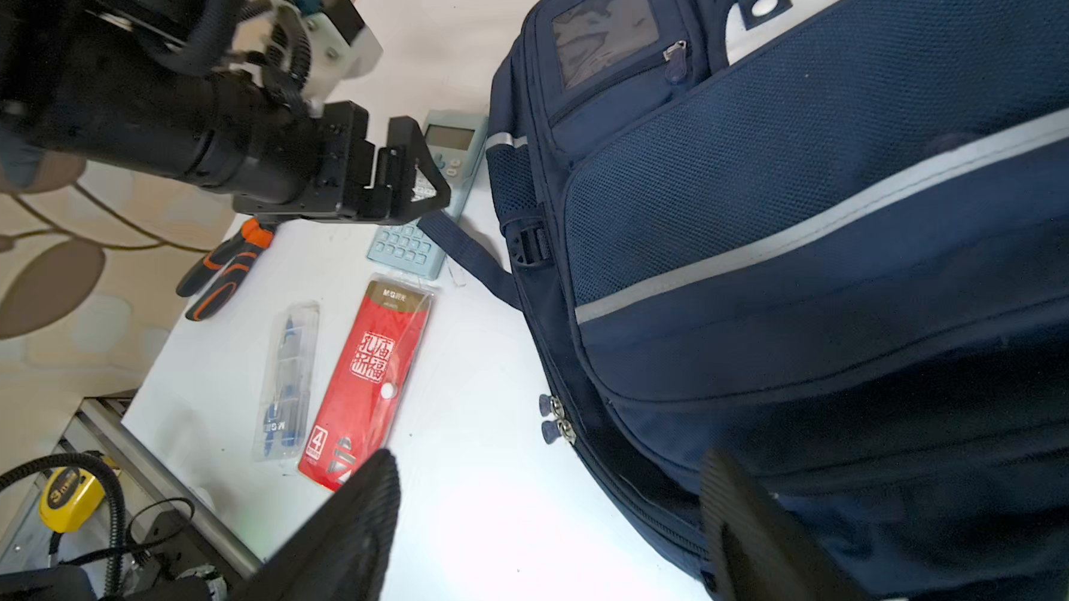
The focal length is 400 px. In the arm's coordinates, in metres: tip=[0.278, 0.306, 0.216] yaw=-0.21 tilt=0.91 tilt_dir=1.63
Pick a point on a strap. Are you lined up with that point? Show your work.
Strap: pixel (470, 255)
Going straight down, the gripper lands at: (639, 449)
Error right in the picture: about -0.131 m
Error up in the picture: about 0.142 m
Picture right, in the arm's axes = (cos(yaw), sin(yaw)) = (cos(-0.21), sin(-0.21)) = (0.978, -0.208)
Picture up, in the arm's axes = (-sin(yaw), cos(yaw)) = (0.208, 0.978)
Move = error right * picture right + error up * picture up = -0.131 * (0.978, -0.208) + 0.142 * (0.208, 0.978) = (-0.099, 0.166) m
New position = tip + move = (0.278, 0.306) + (-0.099, 0.166) = (0.179, 0.472) m
Distance to move = sqrt((-0.099)^2 + 0.166^2) = 0.193 m
Lined up (within 0.02 m)? 0.193 >= 0.02, so no
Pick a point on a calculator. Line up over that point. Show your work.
Calculator: pixel (402, 248)
Going straight down, the gripper lands at: (639, 449)
Error right in the picture: about -0.216 m
Error up in the picture: about 0.165 m
Picture right, in the arm's axes = (cos(yaw), sin(yaw)) = (cos(-0.21), sin(-0.21)) = (0.978, -0.208)
Picture up, in the arm's axes = (-sin(yaw), cos(yaw)) = (0.208, 0.978)
Move = error right * picture right + error up * picture up = -0.216 * (0.978, -0.208) + 0.165 * (0.208, 0.978) = (-0.177, 0.206) m
New position = tip + move = (0.278, 0.306) + (-0.177, 0.206) = (0.101, 0.512) m
Distance to move = sqrt((-0.177)^2 + 0.206^2) = 0.272 m
Lined up before moving (within 0.02 m)? 0.272 >= 0.02, so no
